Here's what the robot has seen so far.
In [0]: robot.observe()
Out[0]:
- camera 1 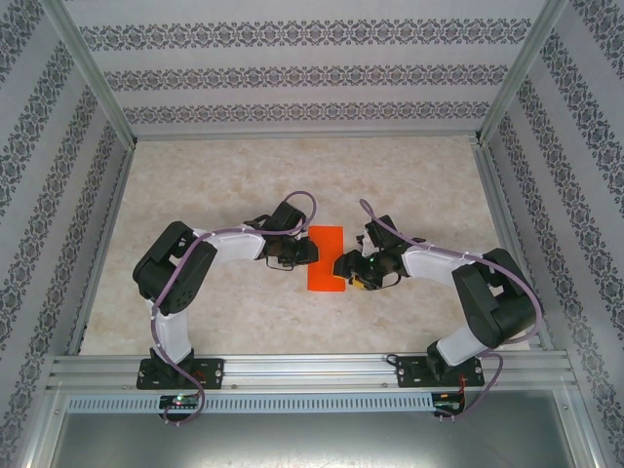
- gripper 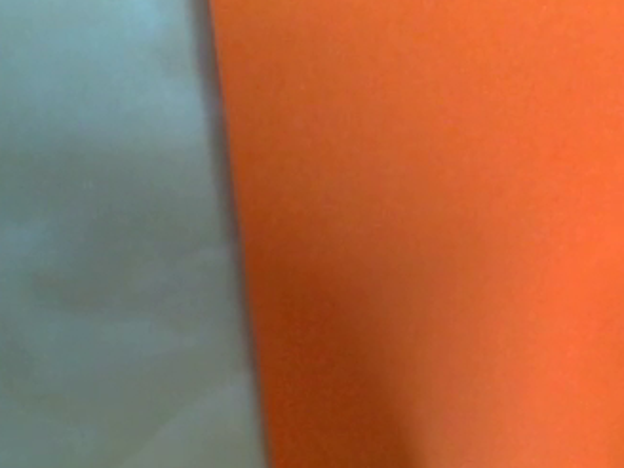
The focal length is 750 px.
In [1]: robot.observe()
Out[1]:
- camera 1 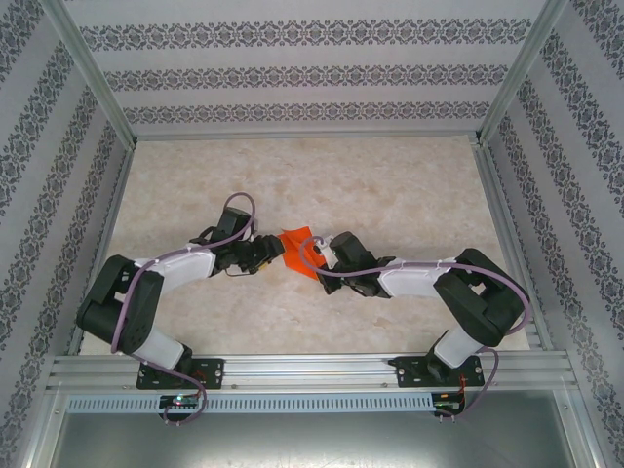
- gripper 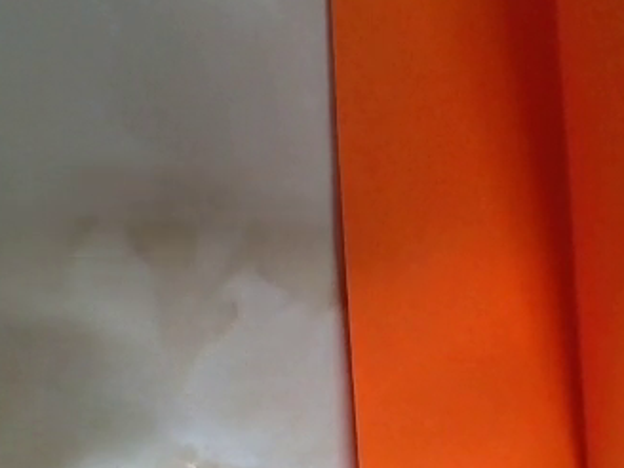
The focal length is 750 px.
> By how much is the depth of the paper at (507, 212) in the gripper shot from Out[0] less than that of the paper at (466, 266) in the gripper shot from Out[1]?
46 mm.
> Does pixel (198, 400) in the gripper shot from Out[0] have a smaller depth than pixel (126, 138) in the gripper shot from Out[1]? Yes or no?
Yes.
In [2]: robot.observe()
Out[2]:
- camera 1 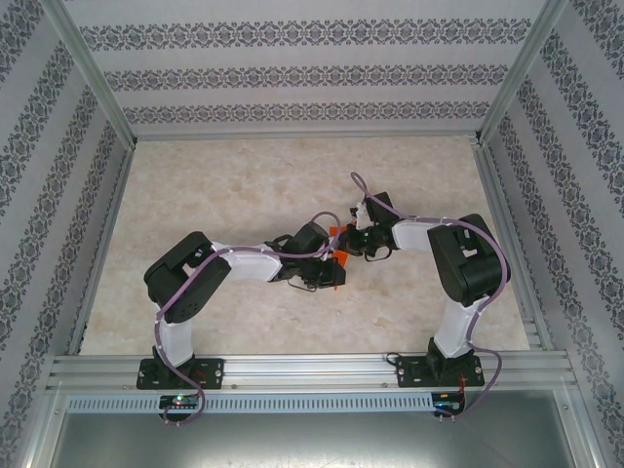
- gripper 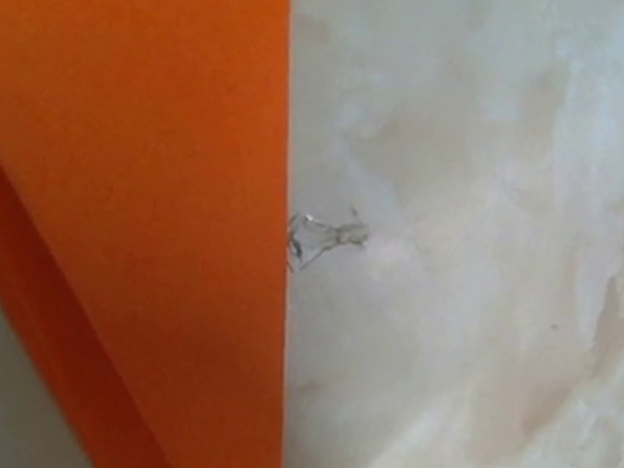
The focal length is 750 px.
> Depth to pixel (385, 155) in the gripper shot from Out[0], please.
85 mm.
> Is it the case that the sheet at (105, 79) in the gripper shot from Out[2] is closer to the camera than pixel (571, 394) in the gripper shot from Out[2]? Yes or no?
Yes.
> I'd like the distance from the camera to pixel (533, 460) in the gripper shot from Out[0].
102 mm.
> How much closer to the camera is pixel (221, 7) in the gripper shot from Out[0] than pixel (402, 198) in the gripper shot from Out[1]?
53 mm.
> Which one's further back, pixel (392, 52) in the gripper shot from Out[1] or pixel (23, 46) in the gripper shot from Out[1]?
Pixel (392, 52) in the gripper shot from Out[1].
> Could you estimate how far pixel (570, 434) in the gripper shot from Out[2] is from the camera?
138 mm.
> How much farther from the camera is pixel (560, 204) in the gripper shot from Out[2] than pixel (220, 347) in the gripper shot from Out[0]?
44 mm.
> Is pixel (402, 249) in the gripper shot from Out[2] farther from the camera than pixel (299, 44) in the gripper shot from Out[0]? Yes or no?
Yes.
